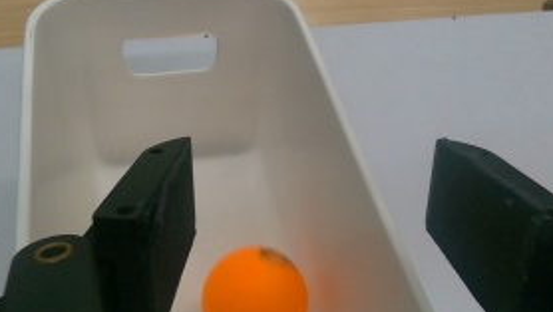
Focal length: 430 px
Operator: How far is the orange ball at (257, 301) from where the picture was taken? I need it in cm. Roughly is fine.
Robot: 16 centimeters
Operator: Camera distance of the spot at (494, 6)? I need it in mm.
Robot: 414 millimeters
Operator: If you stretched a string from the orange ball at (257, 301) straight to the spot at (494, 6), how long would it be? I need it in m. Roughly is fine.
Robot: 0.39 meters
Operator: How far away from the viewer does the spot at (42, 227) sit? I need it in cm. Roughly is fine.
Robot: 12 centimeters
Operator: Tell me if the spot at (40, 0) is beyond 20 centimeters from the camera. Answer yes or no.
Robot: Yes
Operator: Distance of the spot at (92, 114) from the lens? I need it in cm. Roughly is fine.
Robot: 20 centimeters
